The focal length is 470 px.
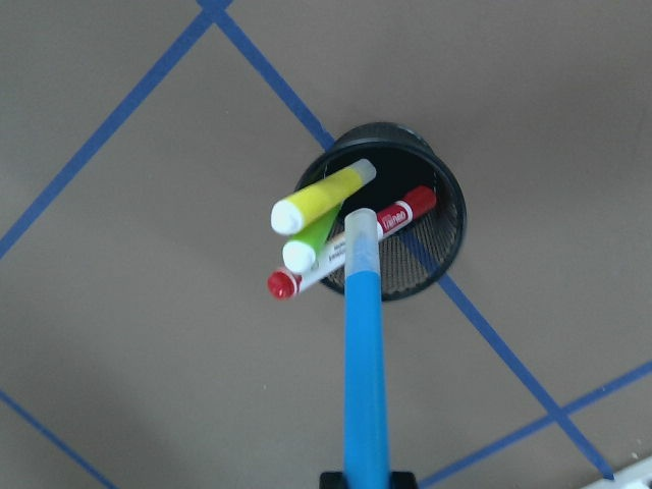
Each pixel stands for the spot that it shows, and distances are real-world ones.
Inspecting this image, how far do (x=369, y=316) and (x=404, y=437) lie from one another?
0.27m

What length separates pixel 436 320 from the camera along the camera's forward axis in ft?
1.19

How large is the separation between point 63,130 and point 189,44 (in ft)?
0.39

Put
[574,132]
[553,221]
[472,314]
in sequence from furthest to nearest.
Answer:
[472,314] → [553,221] → [574,132]

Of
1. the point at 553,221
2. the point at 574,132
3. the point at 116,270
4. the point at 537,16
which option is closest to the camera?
the point at 537,16

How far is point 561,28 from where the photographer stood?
282mm

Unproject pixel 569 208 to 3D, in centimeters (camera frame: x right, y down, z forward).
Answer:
(16.6, -2.4, 31.9)

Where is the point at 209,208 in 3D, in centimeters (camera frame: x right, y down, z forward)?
(-8.8, -2.6, 35.2)

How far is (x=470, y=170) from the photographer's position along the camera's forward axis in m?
0.32

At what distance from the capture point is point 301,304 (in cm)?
37.1

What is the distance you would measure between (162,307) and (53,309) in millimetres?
100

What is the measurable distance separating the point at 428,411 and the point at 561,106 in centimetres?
25.5

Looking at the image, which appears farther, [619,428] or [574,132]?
[619,428]

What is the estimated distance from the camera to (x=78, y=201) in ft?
1.19

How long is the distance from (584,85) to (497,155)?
0.07 meters

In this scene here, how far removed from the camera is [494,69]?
0.967ft

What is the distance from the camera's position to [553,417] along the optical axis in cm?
38.0

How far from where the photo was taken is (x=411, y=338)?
371 mm

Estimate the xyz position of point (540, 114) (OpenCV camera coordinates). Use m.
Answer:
(0.137, -0.082, 0.301)

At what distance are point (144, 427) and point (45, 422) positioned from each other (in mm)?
103

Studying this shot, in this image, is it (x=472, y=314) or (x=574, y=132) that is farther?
(x=472, y=314)

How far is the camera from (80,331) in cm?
40.8
